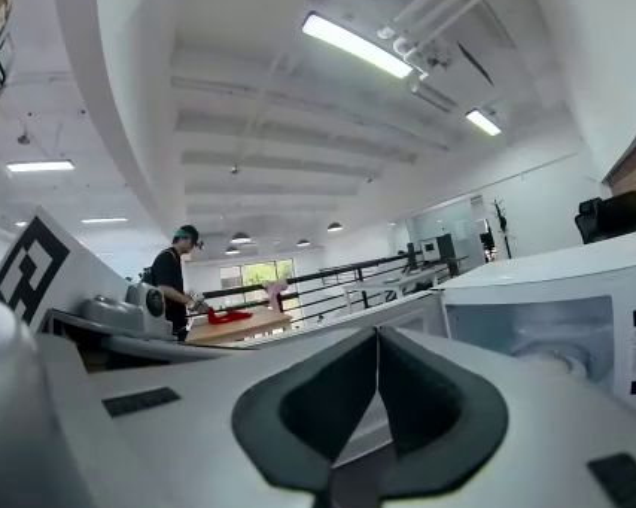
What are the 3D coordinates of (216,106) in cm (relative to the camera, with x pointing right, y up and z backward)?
(-150.8, 193.7, -270.5)

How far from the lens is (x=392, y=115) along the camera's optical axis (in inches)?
125.92

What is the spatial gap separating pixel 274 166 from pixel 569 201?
18.254 ft

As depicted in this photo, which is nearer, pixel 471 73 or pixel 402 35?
pixel 402 35

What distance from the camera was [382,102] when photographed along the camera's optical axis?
113.33 inches

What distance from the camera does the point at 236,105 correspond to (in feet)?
8.935

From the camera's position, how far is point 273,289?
3027 mm

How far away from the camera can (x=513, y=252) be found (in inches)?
131.40

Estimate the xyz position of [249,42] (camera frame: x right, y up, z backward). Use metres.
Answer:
(-0.845, 2.068, -1.727)

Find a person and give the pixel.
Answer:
(176, 271)

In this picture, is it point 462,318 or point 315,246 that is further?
point 315,246

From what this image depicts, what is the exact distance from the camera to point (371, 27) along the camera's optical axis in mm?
1421

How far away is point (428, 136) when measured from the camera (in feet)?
11.985

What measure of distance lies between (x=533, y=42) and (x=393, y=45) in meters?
1.879

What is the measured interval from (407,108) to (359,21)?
2.020 m

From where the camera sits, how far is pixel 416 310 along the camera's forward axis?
0.371 m

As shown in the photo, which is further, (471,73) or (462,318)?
(471,73)

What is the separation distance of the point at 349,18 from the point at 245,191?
4.155 metres
